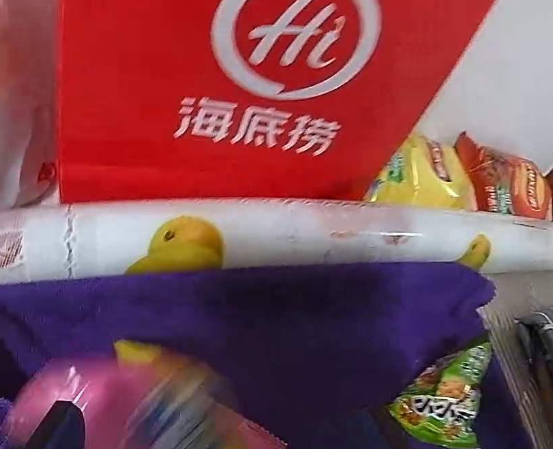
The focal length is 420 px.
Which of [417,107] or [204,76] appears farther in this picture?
[417,107]

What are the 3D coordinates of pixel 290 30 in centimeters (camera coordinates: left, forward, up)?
(-1.0, 19.3, 9.7)

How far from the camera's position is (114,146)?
22.1 cm

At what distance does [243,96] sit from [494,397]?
0.262 metres

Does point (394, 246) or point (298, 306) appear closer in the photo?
point (298, 306)

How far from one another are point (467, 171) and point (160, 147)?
0.366 metres

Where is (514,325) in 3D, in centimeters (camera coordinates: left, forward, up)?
(-24.8, 37.2, -9.1)

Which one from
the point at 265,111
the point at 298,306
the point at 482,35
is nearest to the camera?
the point at 265,111

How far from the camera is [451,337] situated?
0.952 ft

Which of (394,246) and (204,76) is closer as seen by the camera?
(204,76)

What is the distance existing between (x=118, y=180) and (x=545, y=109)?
0.539 meters

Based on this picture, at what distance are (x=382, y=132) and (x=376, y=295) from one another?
0.110 metres

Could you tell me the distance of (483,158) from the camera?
45.1 cm

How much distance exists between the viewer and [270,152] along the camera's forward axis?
257mm

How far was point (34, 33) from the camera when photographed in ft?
0.761

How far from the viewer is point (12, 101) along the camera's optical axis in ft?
0.650

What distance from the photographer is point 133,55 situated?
0.182m

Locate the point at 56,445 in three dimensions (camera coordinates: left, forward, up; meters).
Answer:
(0.050, 0.076, -0.050)

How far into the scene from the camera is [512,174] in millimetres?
459

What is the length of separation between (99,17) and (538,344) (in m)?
0.424

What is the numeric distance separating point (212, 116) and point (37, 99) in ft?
0.377

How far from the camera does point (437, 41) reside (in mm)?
217

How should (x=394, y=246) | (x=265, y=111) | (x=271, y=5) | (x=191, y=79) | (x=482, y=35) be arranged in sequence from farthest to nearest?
(x=482, y=35)
(x=394, y=246)
(x=265, y=111)
(x=191, y=79)
(x=271, y=5)
